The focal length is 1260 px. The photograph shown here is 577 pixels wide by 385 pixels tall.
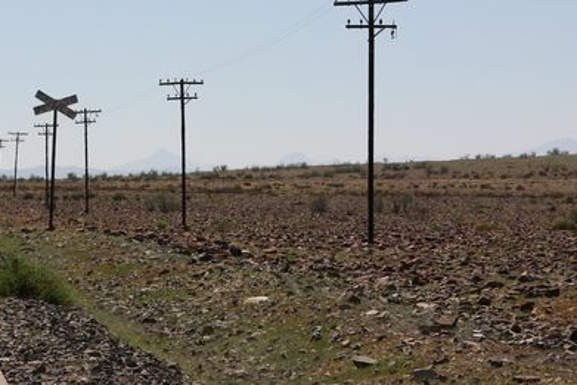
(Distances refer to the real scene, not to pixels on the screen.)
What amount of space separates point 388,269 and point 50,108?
950 inches

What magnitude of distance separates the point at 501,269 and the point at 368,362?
1242 cm

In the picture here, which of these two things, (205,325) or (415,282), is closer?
(205,325)

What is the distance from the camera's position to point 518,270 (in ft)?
90.4

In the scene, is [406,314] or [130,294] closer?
[406,314]

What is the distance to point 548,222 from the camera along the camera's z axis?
53270 millimetres

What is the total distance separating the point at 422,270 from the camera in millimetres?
27892

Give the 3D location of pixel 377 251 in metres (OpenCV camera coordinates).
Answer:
(2.38, 1.59, 34.15)

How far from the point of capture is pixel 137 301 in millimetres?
25349

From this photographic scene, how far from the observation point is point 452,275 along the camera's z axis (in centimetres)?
2660

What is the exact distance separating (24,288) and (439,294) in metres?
8.08

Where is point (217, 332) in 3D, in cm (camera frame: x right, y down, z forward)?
(-114, 226, 2031)

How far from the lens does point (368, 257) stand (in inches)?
1261

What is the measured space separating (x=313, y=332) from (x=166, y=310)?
5.57m

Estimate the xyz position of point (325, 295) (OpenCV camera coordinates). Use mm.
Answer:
(646, 1821, 22264)

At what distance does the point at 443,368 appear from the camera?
15477 mm

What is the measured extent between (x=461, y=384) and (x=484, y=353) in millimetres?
1747

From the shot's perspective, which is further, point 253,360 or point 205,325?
point 205,325

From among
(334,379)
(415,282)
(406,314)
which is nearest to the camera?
(334,379)

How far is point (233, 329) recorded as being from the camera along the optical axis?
2032 cm

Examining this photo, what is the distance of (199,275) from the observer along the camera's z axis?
1086 inches

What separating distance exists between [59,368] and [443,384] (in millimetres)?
4718

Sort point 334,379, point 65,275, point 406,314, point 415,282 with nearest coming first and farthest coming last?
point 334,379
point 406,314
point 415,282
point 65,275
